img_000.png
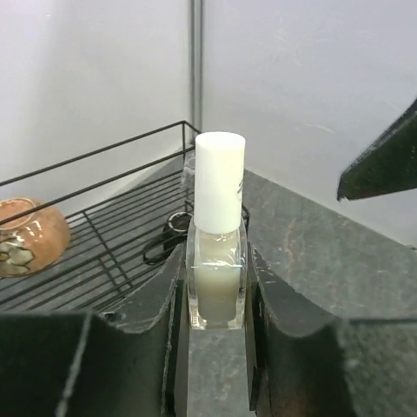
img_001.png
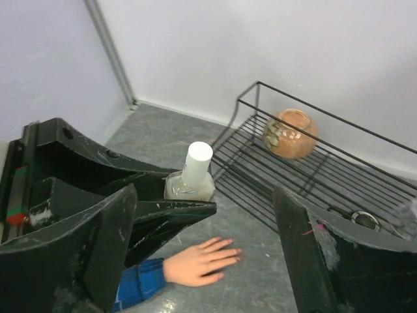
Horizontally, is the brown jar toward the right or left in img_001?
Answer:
Right.
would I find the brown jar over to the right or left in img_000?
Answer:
Left.
